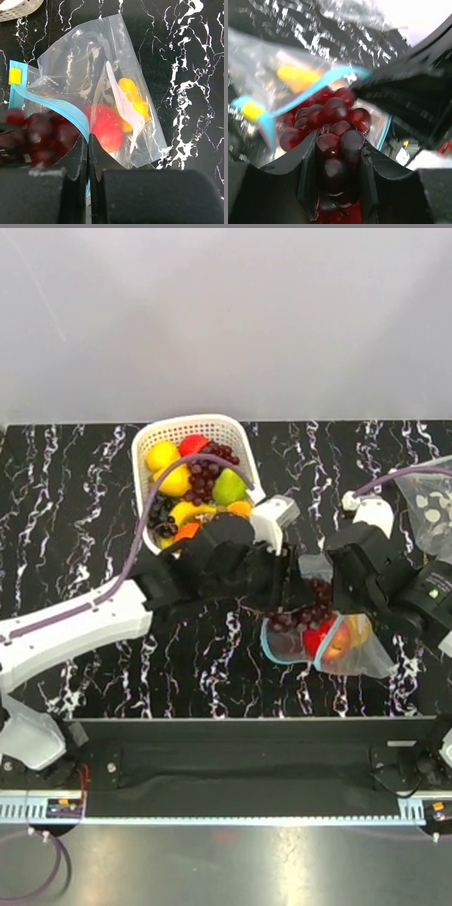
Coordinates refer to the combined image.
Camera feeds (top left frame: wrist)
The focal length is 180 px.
In reality, the yellow slider at pixel x=14, y=75 is 1.1 centimetres wide.
The image puts the yellow slider at pixel x=14, y=75 at a depth of 16.2 centimetres.
